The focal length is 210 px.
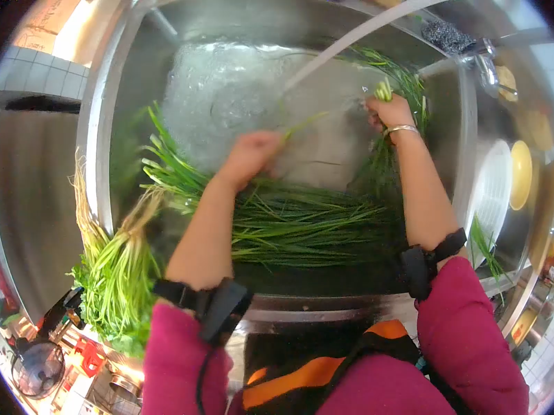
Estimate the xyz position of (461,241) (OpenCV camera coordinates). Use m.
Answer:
(0.263, 0.044, 0.215)

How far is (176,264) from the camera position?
0.723 feet

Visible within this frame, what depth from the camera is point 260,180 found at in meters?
0.343

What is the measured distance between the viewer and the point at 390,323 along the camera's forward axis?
0.225 m

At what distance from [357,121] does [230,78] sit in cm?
23.4

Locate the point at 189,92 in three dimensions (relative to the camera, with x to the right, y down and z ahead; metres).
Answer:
(-0.146, -0.193, 0.294)

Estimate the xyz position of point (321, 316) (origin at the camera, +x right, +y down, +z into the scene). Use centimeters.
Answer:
(6.4, 15.9, 27.6)

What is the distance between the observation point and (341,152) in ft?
1.216

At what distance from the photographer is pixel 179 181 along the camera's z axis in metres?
0.326

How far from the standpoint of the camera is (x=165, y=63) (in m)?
0.275

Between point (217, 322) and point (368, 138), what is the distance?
38.3 centimetres

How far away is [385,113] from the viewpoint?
28.6cm

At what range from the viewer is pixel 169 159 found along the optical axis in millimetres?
317

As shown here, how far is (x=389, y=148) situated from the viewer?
32.5cm
